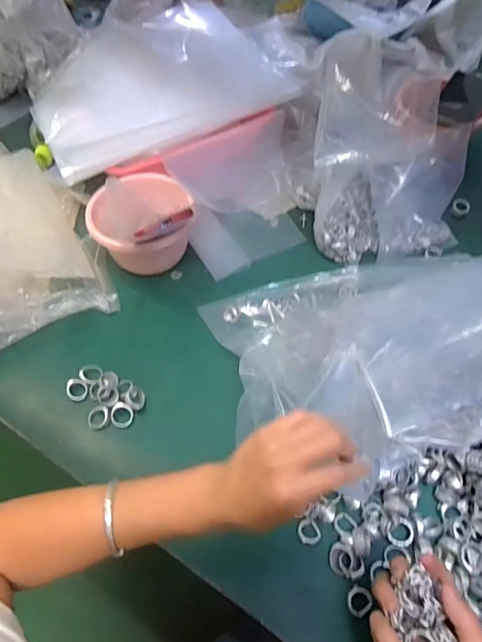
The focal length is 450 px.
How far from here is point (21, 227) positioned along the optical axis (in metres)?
0.656

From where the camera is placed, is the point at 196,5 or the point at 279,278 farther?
the point at 196,5

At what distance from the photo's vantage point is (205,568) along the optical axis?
1.421ft

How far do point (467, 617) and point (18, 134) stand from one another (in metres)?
1.077

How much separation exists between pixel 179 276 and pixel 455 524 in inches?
18.65

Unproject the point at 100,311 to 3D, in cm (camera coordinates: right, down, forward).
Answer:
(-19.8, -1.2, 62.9)

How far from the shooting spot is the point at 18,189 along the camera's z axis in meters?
0.702

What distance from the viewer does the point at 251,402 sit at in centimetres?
40.2

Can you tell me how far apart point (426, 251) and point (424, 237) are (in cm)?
2.3

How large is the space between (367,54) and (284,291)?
1.419 feet

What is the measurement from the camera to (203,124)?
71.7 cm

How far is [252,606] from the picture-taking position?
417 mm

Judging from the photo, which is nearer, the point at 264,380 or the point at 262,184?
the point at 264,380

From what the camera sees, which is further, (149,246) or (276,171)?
(276,171)

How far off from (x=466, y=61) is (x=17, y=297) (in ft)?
2.996

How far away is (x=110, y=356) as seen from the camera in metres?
0.592

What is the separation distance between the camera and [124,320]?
0.629 meters

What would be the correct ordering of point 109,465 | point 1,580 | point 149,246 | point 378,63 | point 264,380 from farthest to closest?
point 378,63 > point 149,246 > point 109,465 > point 264,380 > point 1,580

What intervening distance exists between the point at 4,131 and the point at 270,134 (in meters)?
0.569

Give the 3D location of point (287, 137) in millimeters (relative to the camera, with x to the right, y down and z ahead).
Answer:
(79, -315, 803)

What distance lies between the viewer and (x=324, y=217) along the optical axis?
0.670 meters

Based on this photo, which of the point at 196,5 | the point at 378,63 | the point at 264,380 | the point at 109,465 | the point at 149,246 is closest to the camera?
the point at 264,380

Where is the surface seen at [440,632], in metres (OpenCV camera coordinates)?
(0.143, 0.224, 0.305)
